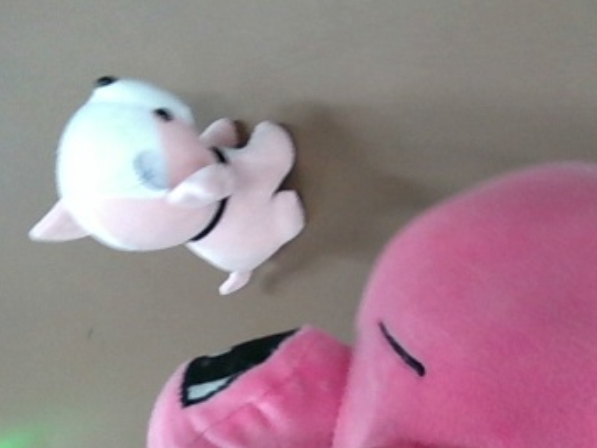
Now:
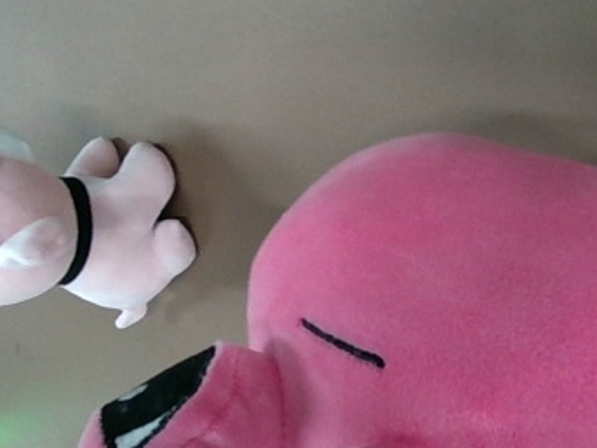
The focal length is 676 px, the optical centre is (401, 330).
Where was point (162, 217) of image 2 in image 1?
[281, 187]
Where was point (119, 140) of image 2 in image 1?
[240, 121]
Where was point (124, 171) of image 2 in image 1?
[254, 143]
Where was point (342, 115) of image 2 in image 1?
[467, 93]
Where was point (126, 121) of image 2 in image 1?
[250, 104]
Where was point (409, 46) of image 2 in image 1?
[536, 32]
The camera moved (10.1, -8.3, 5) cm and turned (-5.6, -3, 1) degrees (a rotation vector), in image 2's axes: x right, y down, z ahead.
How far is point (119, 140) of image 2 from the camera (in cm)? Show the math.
Match in image 1: (240, 121)
Lens distortion: small
Corrected for the turn = (240, 121) rotated by (5.6, 3, -1) degrees = (268, 52)
Disparity in x = 268 − 119 = 149 px
Pixels from centre = 268 − 401 = -133 px
Depth = (focal length × move right − pixels from centre × move ahead) / disparity = (676 × 10.1 − (-133) × 5) / 149 = (6827.6 − (-665)) / 149 = 7492.6 / 149 = 50.3 cm
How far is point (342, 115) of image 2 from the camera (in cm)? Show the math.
Match in image 1: (467, 93)
Lens distortion: small
Corrected for the turn = (467, 93) rotated by (5.6, 3, -1) degrees = (501, 13)
Disparity in x = 501 − 342 = 159 px
Pixels from centre = 501 − 401 = 100 px
Depth = (focal length × move right − pixels from centre × move ahead) / disparity = (676 × 10.1 − 100 × 5) / 159 = (6827.6 − 500) / 159 = 6327.6 / 159 = 39.8 cm
